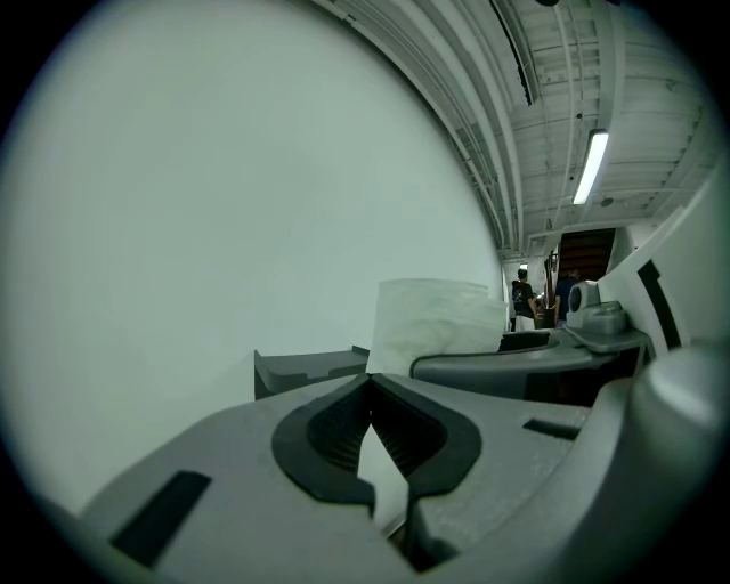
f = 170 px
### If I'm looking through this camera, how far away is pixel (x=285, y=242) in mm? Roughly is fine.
245 millimetres

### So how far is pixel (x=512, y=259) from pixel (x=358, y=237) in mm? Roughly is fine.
5256 millimetres

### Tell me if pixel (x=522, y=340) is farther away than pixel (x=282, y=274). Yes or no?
no

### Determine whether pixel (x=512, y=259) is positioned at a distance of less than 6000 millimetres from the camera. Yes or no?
yes

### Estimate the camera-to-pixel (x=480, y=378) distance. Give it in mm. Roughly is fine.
65 millimetres

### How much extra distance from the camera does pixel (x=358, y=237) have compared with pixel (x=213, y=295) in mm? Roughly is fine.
181 millimetres

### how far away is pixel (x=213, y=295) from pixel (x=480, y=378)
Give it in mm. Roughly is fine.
268 millimetres

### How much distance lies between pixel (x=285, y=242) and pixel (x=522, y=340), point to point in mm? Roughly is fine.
316 millimetres

